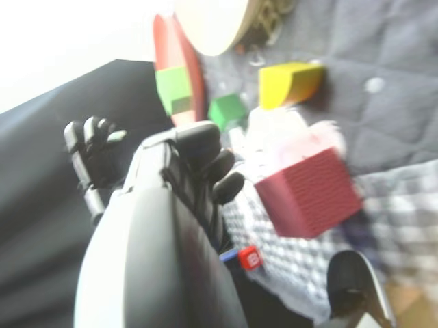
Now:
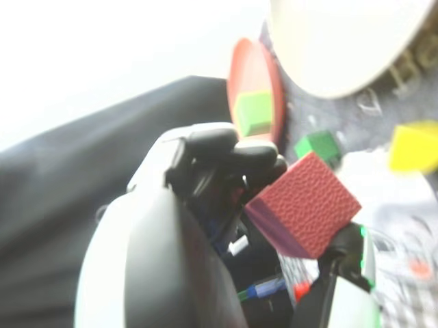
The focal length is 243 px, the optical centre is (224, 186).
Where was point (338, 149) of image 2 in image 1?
[244, 109]
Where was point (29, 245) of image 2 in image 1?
out of view
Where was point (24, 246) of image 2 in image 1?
out of view
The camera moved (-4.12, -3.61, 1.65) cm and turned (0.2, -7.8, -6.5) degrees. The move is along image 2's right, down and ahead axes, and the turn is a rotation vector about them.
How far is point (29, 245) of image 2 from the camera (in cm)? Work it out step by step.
Match in image 1: out of view, so can't triangulate
Estimated depth ≈ 32.2 cm
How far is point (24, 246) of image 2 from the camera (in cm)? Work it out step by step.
Match in image 1: out of view, so can't triangulate
Estimated depth ≈ 32.0 cm
